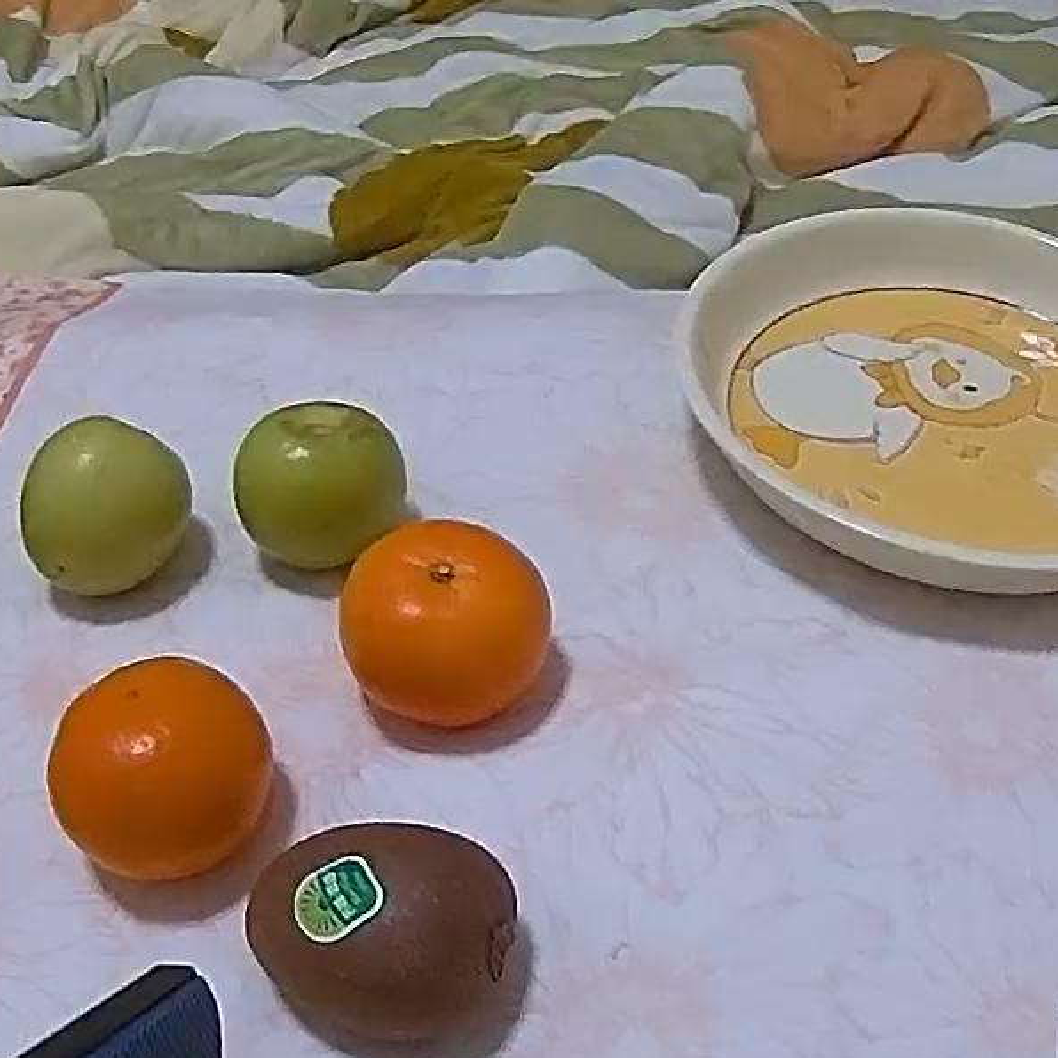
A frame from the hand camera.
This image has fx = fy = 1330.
required jaw opening for the kiwi near 380,932:
6.1 cm
distance camera to the kiwi near 380,932:
27.8 cm
